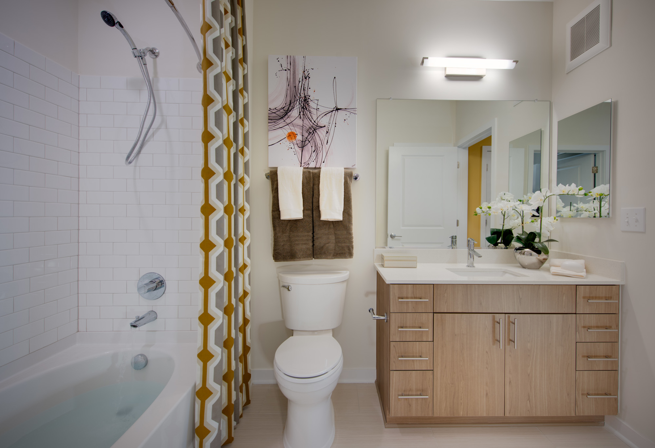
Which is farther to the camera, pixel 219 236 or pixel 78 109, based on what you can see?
pixel 78 109

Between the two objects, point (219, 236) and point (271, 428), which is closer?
point (219, 236)

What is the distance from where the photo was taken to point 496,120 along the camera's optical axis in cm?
180

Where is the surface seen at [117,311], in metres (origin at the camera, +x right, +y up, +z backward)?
(-1.15, -0.48, -1.45)

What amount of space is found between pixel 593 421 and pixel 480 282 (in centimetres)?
104

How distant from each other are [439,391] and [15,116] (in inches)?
91.4

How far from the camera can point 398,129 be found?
180cm

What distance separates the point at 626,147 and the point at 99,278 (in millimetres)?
2862

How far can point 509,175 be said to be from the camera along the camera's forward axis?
179 cm

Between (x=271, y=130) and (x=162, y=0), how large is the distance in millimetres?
865

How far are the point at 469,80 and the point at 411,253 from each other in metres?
1.27

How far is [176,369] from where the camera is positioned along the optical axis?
3.94ft

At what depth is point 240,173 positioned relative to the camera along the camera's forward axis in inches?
58.2

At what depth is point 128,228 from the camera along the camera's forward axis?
1.46m

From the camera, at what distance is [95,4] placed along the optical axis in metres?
1.42

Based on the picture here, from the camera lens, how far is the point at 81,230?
1424mm

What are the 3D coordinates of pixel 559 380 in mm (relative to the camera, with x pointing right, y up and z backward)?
(1186, -800, -1345)

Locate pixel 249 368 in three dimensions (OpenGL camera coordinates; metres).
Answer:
(-0.51, -0.94, -1.71)

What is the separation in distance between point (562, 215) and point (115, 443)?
7.82 ft

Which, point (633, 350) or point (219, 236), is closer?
point (219, 236)

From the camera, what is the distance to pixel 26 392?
1.06 m
